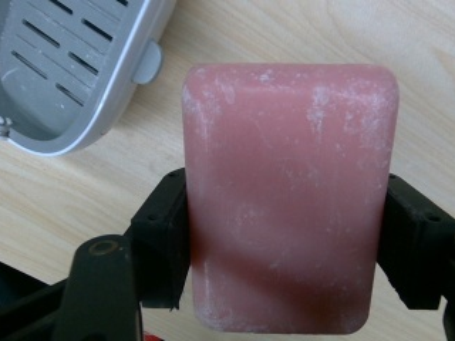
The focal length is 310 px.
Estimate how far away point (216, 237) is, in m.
0.078
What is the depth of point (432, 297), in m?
0.074
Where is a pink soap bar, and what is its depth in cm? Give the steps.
Position in the image: (289, 124)
Endpoints: (188, 198), (383, 198)
Apparent span = 383 - 188 = 195 px
Real span ≈ 4.8 cm
Depth = focal length * real span / apparent span = 310 * 4.8 / 195 = 7.6 cm
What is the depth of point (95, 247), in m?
0.067
